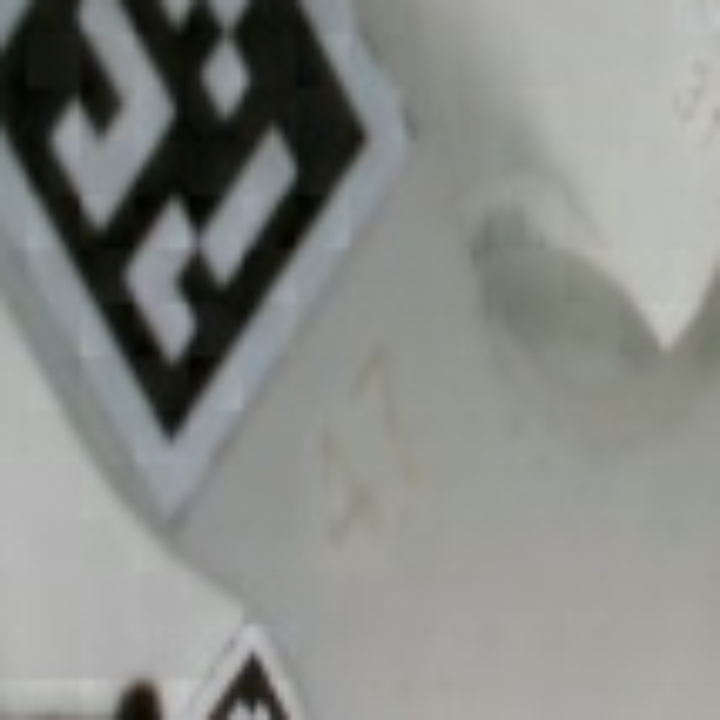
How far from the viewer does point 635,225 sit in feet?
0.612

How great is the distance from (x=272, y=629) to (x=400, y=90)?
2.5 centimetres

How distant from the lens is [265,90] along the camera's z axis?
0.257 feet

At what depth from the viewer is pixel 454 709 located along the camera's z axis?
0.083m

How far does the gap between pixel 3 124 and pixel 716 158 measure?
0.449ft

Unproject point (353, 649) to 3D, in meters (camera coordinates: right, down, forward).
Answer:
(0.000, 0.012, 0.083)

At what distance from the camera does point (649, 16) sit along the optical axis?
0.182m

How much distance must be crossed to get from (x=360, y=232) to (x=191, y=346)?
1.3cm

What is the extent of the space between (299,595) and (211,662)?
121 mm

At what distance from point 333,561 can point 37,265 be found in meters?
0.025

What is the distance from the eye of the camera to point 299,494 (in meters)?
0.082

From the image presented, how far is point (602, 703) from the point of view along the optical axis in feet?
0.270

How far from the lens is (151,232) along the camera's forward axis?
8.1 centimetres

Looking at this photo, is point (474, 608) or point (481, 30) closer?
point (474, 608)

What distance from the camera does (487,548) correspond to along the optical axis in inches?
3.20

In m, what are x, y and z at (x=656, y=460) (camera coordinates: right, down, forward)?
(0.023, 0.004, 0.079)

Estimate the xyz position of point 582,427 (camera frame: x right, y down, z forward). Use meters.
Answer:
(0.017, 0.003, 0.081)

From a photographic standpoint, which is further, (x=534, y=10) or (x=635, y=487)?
(x=534, y=10)

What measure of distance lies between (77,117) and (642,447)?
0.044 metres

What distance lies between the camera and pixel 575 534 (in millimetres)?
81

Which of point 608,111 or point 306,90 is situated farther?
point 608,111
